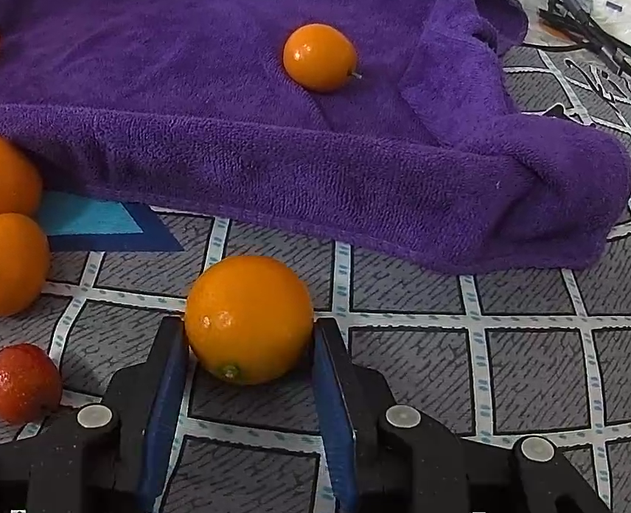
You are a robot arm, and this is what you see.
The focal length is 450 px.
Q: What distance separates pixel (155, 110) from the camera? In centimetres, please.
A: 18.7
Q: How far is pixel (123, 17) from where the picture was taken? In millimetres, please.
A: 250
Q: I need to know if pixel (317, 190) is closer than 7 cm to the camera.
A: No
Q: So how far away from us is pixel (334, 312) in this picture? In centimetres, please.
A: 13.7
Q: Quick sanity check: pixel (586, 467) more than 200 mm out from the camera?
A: No
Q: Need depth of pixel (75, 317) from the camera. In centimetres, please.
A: 12.9
